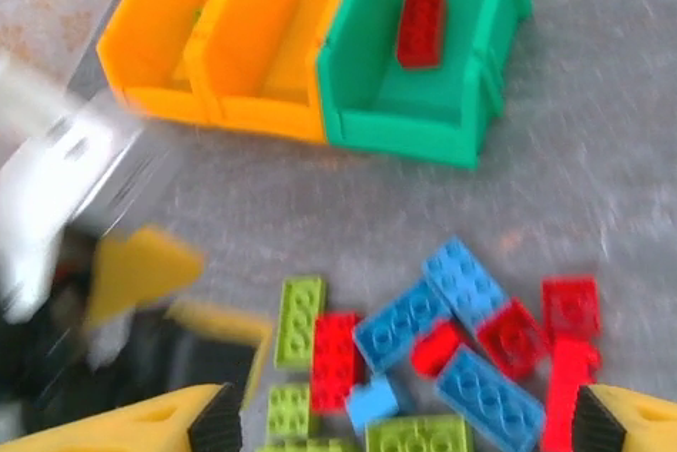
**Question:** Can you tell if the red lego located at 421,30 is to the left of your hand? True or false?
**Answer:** False.

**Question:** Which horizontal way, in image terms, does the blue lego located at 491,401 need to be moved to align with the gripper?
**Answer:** Left.

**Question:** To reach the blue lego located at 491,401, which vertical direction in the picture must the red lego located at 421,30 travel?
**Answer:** Down.

